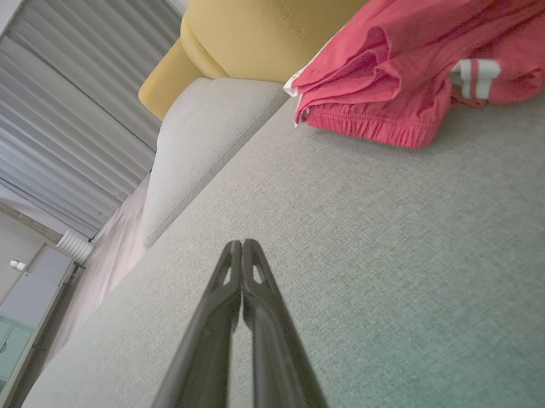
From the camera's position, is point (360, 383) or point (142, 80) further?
point (142, 80)

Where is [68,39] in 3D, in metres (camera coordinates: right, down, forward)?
(-2.302, -1.881, 2.996)

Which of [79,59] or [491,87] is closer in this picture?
[491,87]

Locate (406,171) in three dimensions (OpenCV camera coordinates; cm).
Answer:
(8.8, -2.1, 19.8)

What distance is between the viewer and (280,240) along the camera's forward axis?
231 millimetres

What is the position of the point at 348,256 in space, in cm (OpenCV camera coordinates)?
(4.9, 3.4, 18.5)

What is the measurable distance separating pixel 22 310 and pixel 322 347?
2.891 m

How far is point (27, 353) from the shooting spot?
1.788 metres

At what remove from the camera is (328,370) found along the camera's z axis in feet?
0.496

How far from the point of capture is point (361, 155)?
0.234 m

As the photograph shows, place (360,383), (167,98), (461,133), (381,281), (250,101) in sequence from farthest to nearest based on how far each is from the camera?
(167,98) → (250,101) → (461,133) → (381,281) → (360,383)

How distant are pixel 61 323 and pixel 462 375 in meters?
3.034

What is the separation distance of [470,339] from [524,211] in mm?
68

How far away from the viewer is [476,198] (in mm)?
162

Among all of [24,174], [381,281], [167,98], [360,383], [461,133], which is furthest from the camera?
[24,174]

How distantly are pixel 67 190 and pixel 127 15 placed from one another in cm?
232.4

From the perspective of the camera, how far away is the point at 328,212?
0.217m

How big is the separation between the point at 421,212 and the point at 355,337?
0.270ft

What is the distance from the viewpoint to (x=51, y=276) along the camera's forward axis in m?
2.450

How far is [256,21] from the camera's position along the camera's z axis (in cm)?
60.4

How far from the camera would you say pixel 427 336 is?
13.6 centimetres

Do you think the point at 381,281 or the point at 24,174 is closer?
the point at 381,281

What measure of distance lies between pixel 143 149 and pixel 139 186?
0.504 metres
